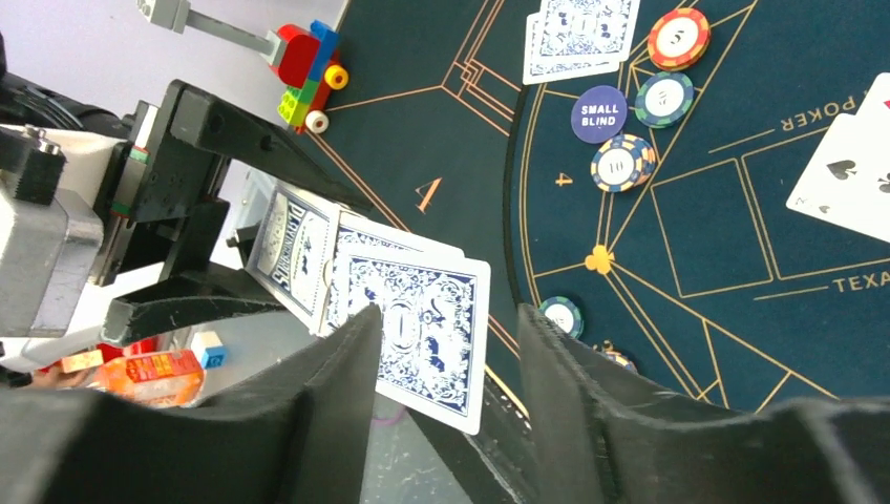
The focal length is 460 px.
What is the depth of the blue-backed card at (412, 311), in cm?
18.6
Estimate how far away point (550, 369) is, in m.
0.098
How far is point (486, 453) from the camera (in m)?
0.451
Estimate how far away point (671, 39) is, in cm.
32.2
